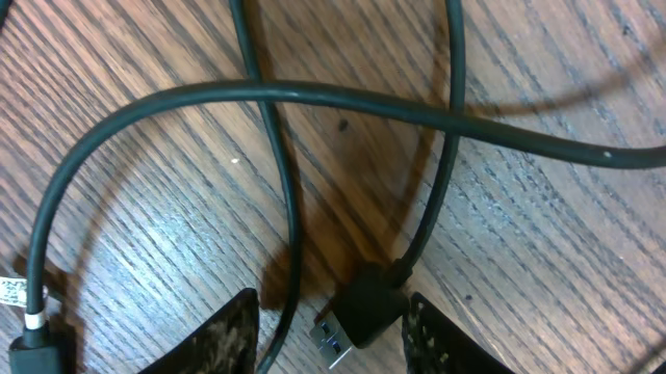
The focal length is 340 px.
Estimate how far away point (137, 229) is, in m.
0.097
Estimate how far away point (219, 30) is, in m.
0.085
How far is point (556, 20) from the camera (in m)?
0.082
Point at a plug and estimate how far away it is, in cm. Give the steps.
Location: (370, 304)
Endpoints: (336, 297), (374, 339)
Apparent size = √((374 - 336)² + (339 - 297)²) = 57 px
Actual size ≈ 1.4 cm
Distance from the camera = focal length × actual size / apparent size = 340 × 1.4 / 57 = 8.4 cm
